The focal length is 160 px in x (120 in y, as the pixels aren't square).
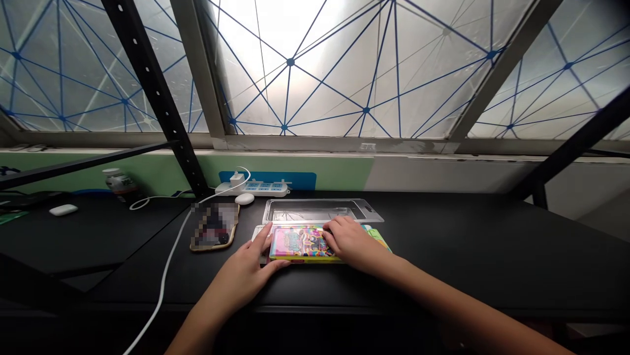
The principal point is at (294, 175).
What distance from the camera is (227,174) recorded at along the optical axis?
1.873 feet

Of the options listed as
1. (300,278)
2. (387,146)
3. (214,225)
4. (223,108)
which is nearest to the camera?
(300,278)

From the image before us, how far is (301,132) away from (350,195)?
35.0cm

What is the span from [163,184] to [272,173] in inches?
16.99

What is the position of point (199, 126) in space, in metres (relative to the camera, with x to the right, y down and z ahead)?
(-0.351, -0.242, 0.576)

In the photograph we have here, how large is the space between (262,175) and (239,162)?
3.84 inches

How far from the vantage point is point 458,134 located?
53.9 centimetres

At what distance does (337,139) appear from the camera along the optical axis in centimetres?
55.2

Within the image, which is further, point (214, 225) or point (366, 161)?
point (214, 225)

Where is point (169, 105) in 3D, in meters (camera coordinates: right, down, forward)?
(-0.316, -0.237, 0.394)

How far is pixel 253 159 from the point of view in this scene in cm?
53.4

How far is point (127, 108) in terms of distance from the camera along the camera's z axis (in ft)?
1.716

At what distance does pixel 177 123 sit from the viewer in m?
0.427

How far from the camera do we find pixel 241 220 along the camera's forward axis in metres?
0.417

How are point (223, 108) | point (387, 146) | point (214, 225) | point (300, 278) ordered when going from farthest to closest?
1. point (214, 225)
2. point (387, 146)
3. point (223, 108)
4. point (300, 278)

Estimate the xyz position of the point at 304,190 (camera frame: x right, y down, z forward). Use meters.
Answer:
(0.038, 0.075, 0.594)

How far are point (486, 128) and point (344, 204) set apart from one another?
674 millimetres

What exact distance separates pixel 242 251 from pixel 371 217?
306 millimetres

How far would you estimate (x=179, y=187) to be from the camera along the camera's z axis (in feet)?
1.998

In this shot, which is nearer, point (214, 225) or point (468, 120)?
point (468, 120)

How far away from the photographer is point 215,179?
1.841ft

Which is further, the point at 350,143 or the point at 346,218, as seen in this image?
the point at 350,143

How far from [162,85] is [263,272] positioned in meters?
0.564
